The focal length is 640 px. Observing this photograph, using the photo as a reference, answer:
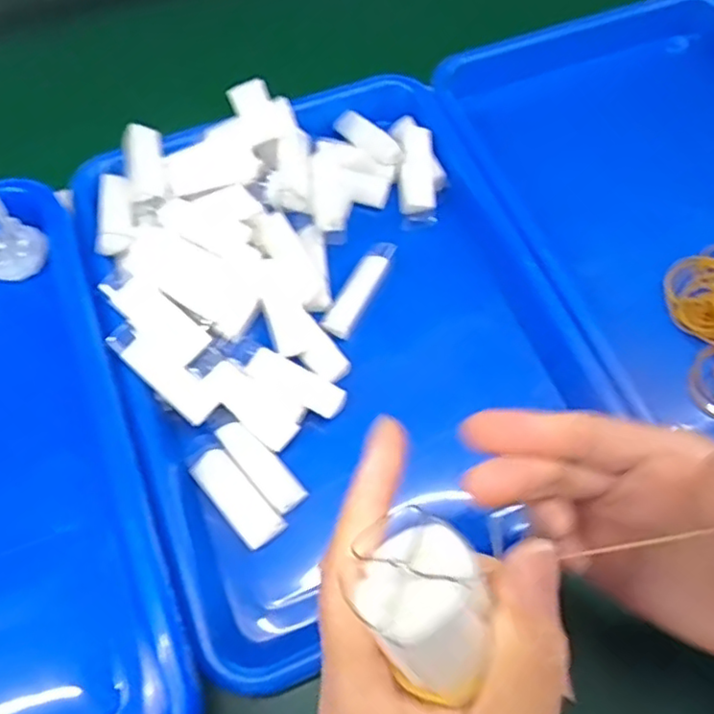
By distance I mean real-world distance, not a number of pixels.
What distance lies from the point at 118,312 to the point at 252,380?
86 millimetres

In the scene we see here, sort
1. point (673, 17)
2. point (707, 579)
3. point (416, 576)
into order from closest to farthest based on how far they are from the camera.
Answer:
point (416, 576)
point (707, 579)
point (673, 17)

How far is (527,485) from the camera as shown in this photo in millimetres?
235

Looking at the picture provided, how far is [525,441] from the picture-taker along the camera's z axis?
0.770 ft

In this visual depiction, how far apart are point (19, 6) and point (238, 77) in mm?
410

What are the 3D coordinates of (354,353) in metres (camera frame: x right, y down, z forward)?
(-0.002, -0.002, 0.407)

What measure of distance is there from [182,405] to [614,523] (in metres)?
0.220

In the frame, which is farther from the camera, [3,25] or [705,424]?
[3,25]

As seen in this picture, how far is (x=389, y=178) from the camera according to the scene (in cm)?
42.4

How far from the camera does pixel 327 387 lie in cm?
35.6

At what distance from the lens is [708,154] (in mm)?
465

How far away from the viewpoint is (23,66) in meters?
1.218

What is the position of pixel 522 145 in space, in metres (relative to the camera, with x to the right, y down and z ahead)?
(0.114, -0.146, 0.441)

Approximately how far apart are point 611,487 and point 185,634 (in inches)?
7.88

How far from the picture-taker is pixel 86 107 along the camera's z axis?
1311mm

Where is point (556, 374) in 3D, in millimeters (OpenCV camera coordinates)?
(117, 10, 375)

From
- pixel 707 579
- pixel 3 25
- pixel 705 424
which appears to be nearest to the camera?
pixel 707 579

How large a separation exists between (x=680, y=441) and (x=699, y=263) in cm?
21.3

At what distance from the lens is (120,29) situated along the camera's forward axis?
123.8cm

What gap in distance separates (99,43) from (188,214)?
1079 mm

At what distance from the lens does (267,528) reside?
13.03 inches

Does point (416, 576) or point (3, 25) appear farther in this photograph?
point (3, 25)
